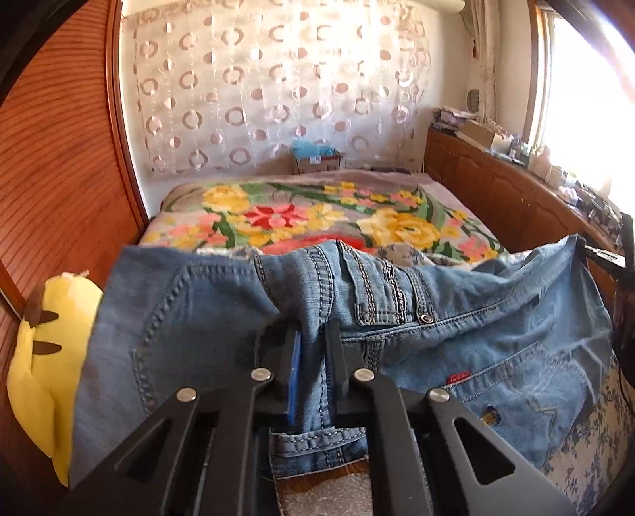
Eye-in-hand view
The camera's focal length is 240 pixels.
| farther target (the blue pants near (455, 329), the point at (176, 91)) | the point at (176, 91) |
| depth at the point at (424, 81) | 1403 millimetres |
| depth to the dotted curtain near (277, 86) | 1341 millimetres |
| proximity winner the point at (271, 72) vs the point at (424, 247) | the point at (424, 247) |
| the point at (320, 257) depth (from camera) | 133 millimetres |
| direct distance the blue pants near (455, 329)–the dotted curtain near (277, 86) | 1779 millimetres |
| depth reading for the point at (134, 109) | 1127 millimetres |
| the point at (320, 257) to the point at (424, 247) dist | 743 millimetres |
